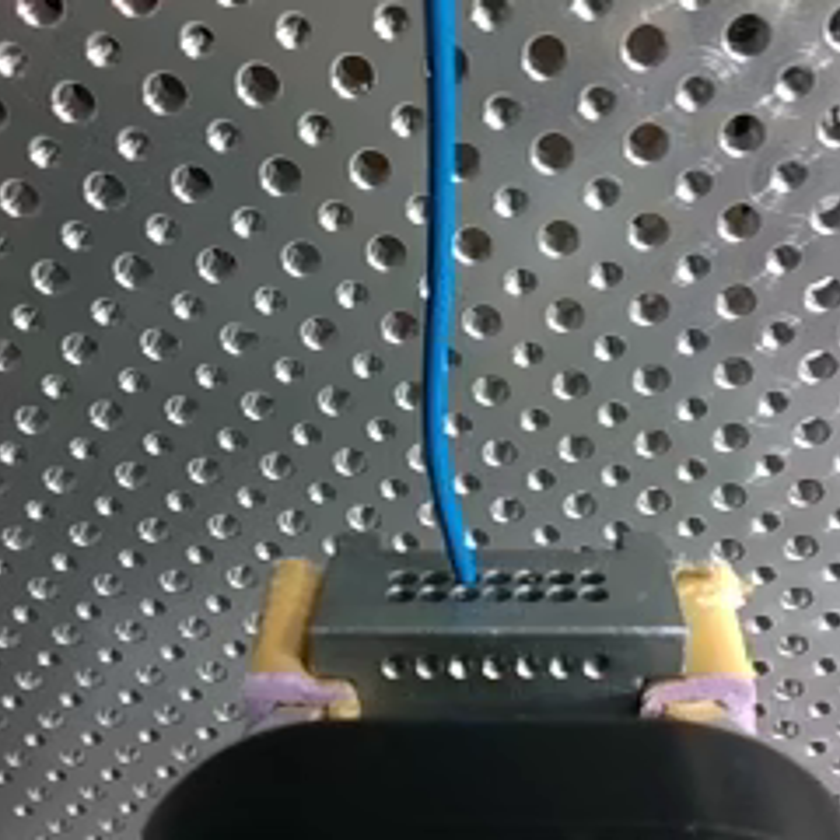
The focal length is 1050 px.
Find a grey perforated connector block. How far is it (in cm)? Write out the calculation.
Position in the image: (540, 642)
Edges: (313, 626), (684, 626)
Apparent size = 684 - 313 = 371 px
Actual size ≈ 3.9 cm
Depth = focal length × actual size / apparent size = 1050 × 3.9 / 371 = 11.0 cm
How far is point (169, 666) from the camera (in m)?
0.333
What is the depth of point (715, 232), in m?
0.236
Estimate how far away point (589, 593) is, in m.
0.115
